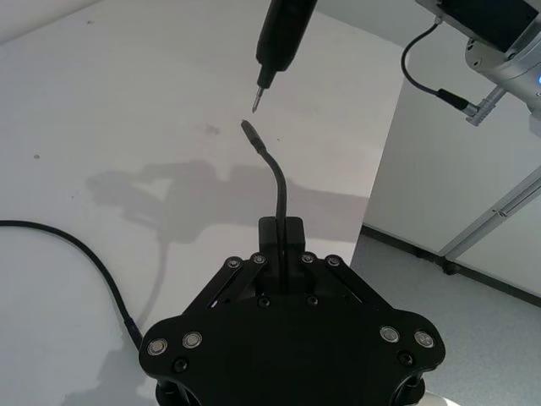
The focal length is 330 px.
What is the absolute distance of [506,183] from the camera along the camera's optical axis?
0.853 m

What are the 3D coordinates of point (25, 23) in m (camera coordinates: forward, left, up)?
(0.448, 0.331, 0.246)

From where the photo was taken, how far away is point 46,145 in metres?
0.346

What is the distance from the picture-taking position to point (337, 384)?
0.091 metres

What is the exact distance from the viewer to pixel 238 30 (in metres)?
0.705

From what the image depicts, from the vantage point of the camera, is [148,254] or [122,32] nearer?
[148,254]

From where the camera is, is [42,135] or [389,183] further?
[389,183]

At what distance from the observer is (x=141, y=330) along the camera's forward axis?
0.256 meters

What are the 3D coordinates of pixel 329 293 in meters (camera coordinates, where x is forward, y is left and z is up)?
(0.137, -0.024, -0.037)

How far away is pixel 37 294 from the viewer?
0.254 m

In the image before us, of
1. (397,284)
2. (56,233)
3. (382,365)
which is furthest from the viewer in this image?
(397,284)

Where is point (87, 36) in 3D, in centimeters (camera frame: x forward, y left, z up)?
(50.5, 27.9, 25.7)

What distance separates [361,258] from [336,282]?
1064mm

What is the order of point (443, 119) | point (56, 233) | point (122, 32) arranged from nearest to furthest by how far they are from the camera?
1. point (56, 233)
2. point (122, 32)
3. point (443, 119)

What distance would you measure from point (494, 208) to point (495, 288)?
51.7 centimetres

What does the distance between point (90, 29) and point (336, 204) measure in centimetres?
47.1

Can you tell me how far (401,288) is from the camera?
111.8 centimetres

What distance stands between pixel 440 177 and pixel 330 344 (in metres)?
0.940

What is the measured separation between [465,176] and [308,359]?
95.1cm

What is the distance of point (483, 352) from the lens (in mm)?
1055

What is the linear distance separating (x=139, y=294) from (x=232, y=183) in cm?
16.3

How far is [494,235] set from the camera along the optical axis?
997 millimetres

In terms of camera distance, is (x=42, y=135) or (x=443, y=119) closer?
(x=42, y=135)
